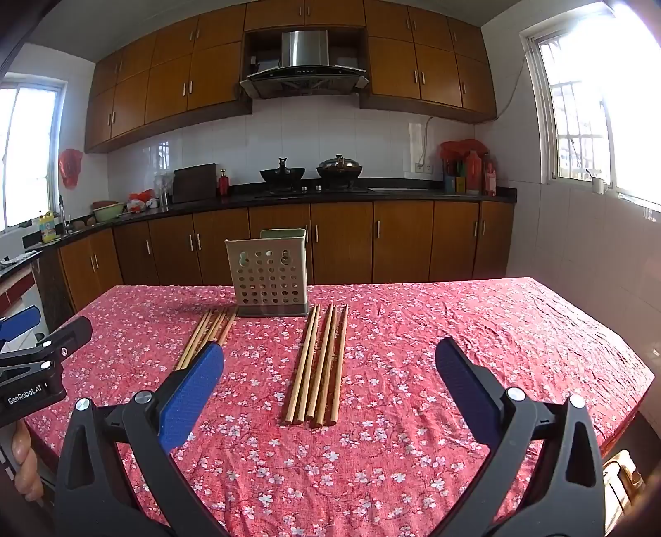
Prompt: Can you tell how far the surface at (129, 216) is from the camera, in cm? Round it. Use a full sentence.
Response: Seen from the camera, the surface at (129, 216) lies at a depth of 150 centimetres.

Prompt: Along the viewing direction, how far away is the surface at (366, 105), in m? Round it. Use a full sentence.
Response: The distance from the camera to the surface at (366, 105) is 1.70 metres.

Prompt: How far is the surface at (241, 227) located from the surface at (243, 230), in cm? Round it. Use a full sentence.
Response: In the real scene, the surface at (241, 227) and the surface at (243, 230) are separated by 2 centimetres, point to point.

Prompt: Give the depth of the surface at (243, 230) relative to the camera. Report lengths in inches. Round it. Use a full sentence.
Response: From the lens, the surface at (243, 230) is about 59 inches away.

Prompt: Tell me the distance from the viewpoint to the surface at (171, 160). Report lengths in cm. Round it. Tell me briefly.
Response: The depth of the surface at (171, 160) is 179 centimetres.

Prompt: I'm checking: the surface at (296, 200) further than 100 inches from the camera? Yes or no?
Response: no

